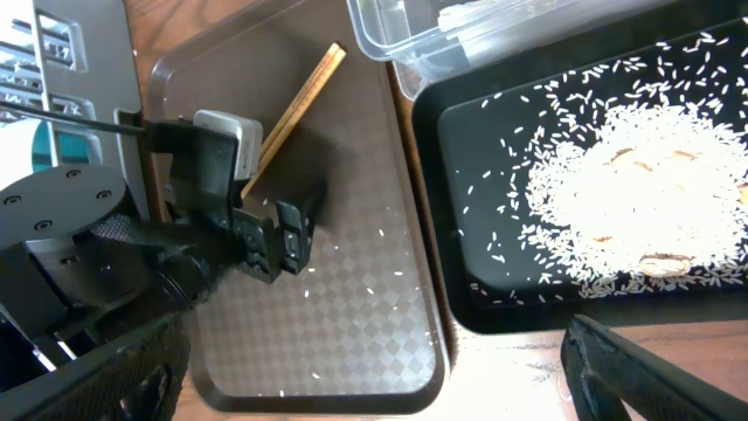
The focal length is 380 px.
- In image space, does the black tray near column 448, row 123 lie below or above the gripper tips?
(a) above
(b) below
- (a) above
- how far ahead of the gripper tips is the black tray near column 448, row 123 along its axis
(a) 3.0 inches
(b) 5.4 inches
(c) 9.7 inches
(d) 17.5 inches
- (c) 9.7 inches
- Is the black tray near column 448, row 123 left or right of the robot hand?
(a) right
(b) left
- (a) right
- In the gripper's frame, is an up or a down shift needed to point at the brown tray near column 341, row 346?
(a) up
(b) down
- (b) down
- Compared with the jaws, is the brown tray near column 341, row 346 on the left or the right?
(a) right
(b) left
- (b) left
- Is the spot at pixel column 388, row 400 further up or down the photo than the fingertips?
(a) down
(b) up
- (a) down
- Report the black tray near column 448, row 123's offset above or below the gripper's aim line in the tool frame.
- Up by 0.2 inches
